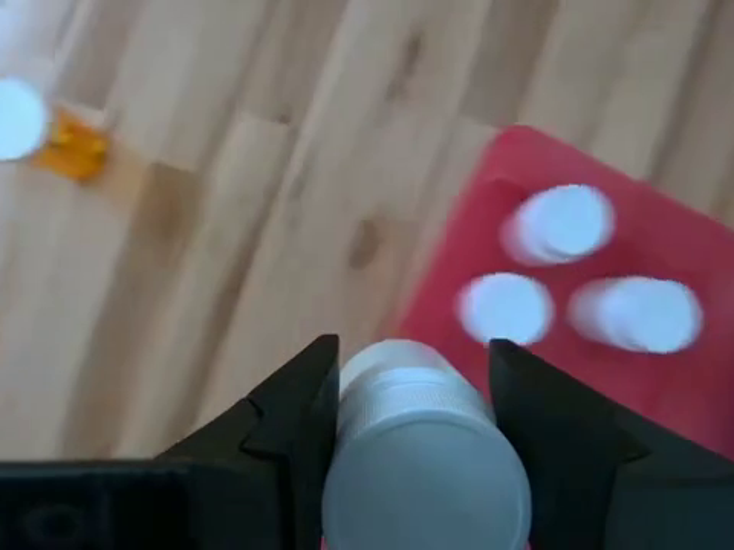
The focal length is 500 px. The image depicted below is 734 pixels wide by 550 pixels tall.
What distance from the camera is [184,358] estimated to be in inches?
12.83

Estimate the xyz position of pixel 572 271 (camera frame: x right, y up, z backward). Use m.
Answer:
(0.133, 0.002, -0.317)

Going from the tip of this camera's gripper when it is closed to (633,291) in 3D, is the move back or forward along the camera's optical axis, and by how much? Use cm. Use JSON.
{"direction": "forward", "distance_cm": 13.8}

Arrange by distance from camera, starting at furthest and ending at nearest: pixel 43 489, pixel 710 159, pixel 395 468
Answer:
pixel 710 159, pixel 395 468, pixel 43 489

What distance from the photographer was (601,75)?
32.2cm

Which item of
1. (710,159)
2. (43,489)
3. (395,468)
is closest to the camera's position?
(43,489)

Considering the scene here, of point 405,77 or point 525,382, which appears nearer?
point 525,382

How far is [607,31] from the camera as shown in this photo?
32.3cm

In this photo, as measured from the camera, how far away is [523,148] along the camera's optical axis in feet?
1.05

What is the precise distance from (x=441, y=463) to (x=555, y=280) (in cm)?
26.4

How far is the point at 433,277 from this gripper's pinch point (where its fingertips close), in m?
0.21

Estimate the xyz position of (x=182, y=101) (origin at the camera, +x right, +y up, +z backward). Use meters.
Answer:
(-0.123, 0.116, -0.334)

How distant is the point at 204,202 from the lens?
33.0 cm

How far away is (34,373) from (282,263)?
181 mm

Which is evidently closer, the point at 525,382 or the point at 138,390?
the point at 525,382

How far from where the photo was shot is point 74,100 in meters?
0.34

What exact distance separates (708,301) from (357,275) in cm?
22.1

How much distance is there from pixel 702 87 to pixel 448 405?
0.35m

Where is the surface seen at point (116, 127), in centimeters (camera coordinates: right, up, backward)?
(-16.8, 9.9, -33.5)

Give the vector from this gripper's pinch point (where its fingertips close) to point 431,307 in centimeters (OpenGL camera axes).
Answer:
(3.0, -0.1, -21.1)

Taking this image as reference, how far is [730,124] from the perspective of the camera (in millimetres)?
317

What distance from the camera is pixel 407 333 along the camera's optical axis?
32.0cm

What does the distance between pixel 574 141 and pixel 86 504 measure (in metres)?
0.34

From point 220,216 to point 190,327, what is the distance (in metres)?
0.08

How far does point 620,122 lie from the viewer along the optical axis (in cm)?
32.0

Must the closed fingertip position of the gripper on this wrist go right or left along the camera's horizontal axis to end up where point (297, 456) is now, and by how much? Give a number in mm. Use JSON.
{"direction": "left", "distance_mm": 22}

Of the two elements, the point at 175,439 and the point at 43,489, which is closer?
the point at 43,489
